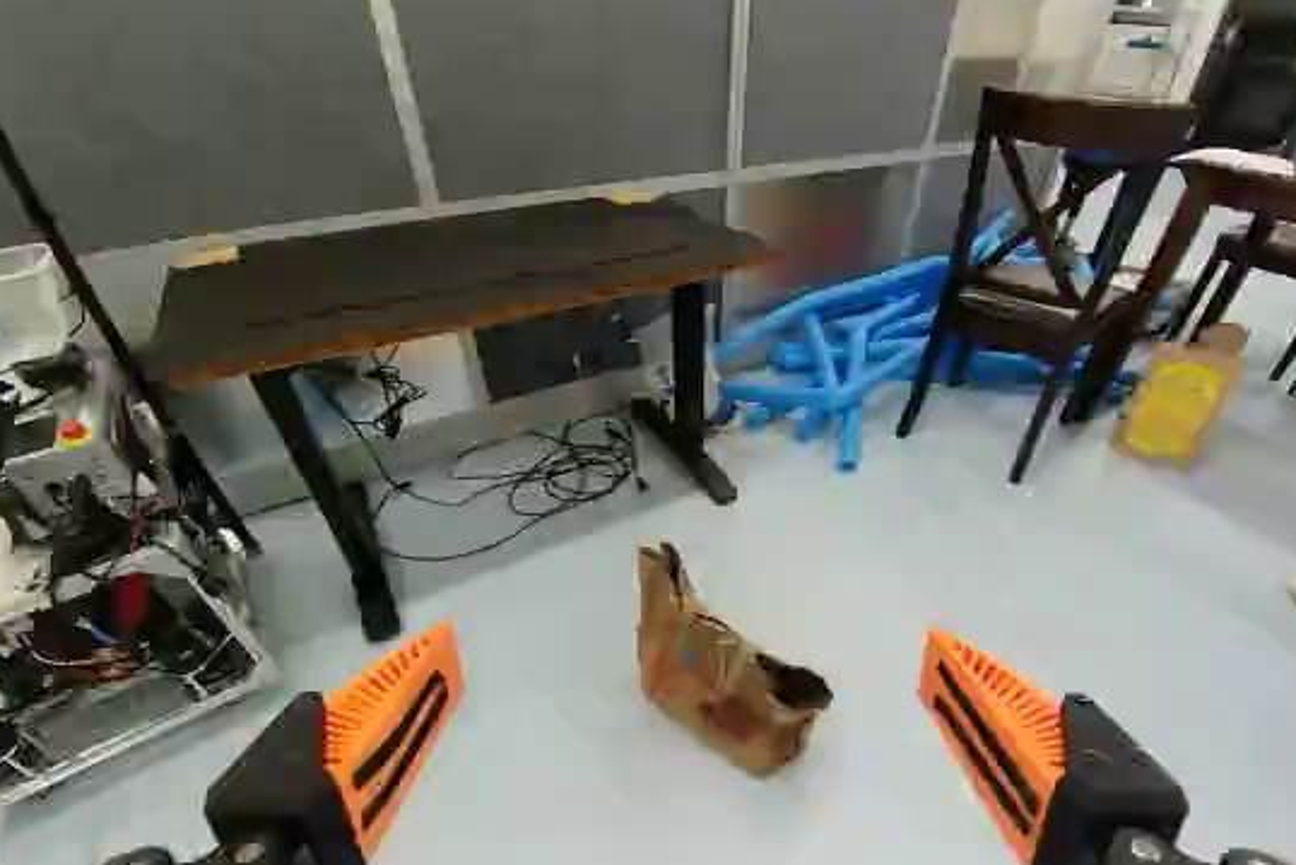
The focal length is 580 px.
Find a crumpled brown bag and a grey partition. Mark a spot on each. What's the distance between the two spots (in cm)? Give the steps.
Crumpled brown bag: at (711, 671), depth ~ 94.0 cm
Grey partition: at (564, 49), depth ~ 134.9 cm
Gap in the image plane ~ 140.1 cm
Depth gap = 134.9 - 94.0 = 40.9 cm
Total distance = sqrt(gap in the image plane**2 + depth gap**2) = sqrt(140.1**2 + 40.9**2) = 145.9 cm
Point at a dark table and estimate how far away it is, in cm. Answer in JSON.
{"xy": [454, 278], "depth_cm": 105.4}
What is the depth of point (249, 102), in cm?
114.0
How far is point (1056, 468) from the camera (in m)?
1.717
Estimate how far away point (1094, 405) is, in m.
1.909
